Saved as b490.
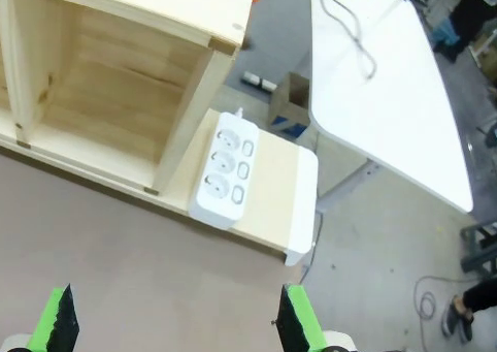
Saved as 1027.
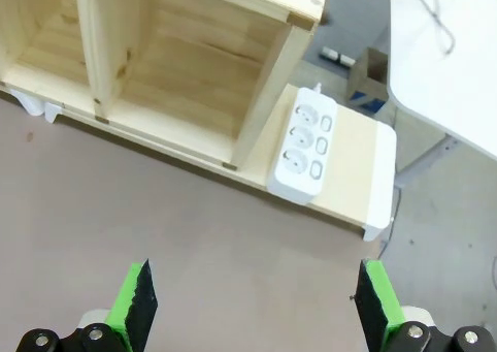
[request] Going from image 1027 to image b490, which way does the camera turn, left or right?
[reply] right
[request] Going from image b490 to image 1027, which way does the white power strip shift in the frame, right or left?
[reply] right
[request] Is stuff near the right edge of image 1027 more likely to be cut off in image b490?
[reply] no
